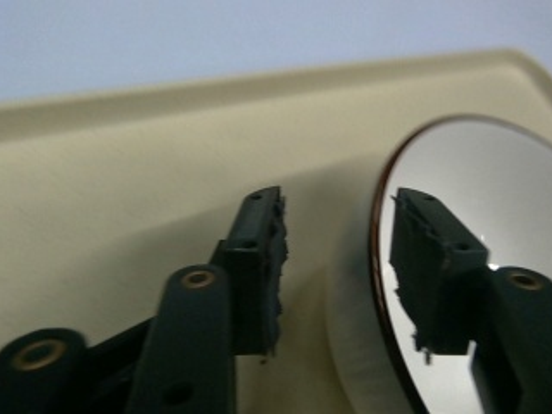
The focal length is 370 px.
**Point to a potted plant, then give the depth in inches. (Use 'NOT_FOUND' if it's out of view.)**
NOT_FOUND

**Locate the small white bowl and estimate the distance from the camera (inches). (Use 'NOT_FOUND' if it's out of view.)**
(x=533, y=259), 7 inches

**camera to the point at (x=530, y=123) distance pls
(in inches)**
10

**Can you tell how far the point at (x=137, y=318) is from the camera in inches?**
5

